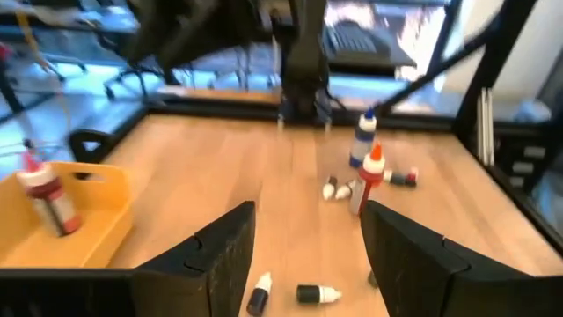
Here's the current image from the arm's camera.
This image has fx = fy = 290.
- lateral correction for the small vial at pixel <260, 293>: left
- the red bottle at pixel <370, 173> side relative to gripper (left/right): right
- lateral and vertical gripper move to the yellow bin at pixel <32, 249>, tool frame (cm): 32.0 to the left; 16.5 down
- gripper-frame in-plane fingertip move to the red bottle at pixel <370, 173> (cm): 10.6 to the right; 9.1 down
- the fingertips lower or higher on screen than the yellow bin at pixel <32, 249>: higher
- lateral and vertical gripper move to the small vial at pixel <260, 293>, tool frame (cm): 3.5 to the left; 18.1 down
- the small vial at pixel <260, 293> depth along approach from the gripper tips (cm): 13.9
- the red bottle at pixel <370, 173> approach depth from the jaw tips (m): 0.258
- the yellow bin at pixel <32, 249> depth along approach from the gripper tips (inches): 7.5
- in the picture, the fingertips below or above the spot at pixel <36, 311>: above
